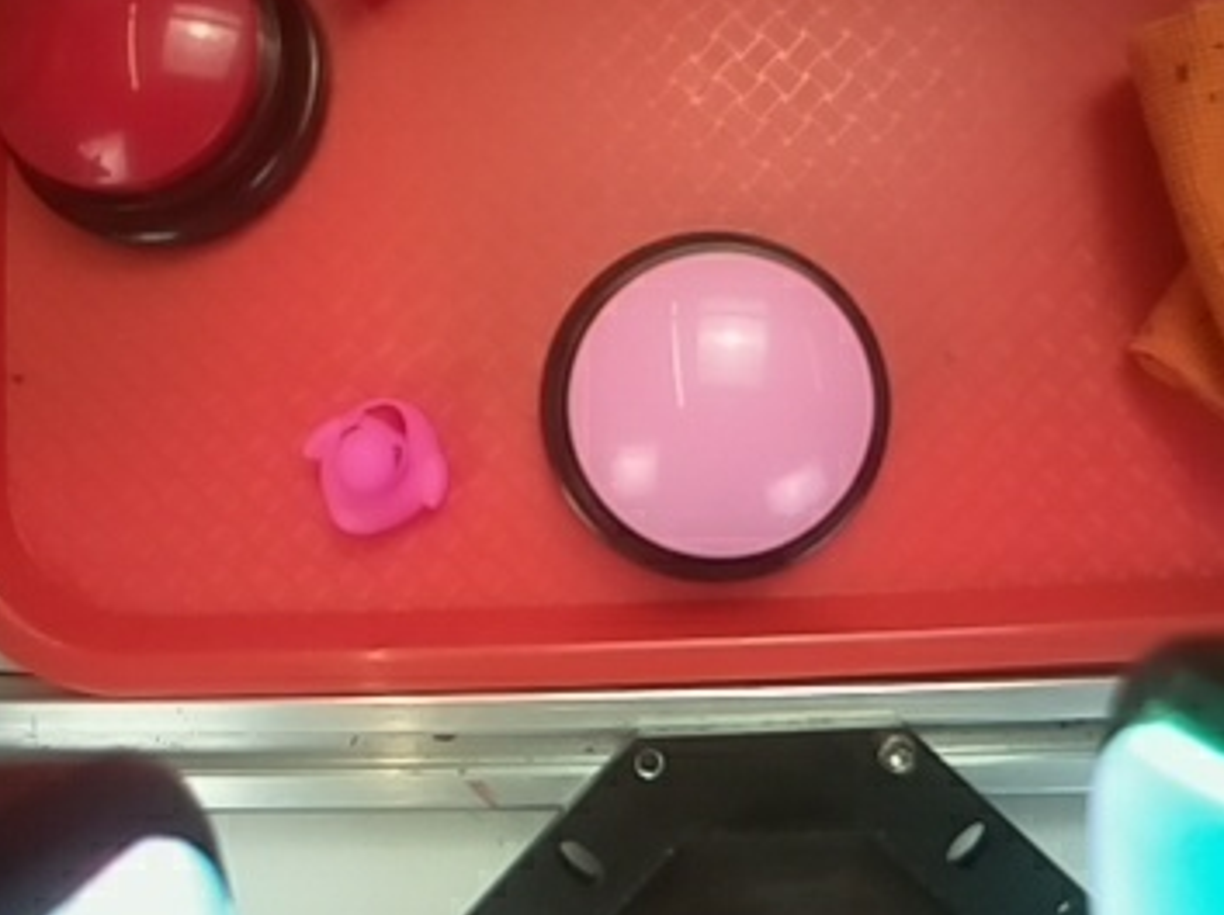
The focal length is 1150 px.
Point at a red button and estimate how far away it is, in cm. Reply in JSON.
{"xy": [143, 60], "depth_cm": 27.9}
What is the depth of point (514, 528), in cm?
30.2
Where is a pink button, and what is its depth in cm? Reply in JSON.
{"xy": [716, 403], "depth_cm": 27.1}
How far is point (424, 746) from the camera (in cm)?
29.7
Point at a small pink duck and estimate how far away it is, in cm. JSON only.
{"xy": [383, 466], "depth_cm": 29.3}
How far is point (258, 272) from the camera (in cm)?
30.8
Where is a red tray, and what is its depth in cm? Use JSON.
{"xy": [660, 625], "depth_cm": 29.3}
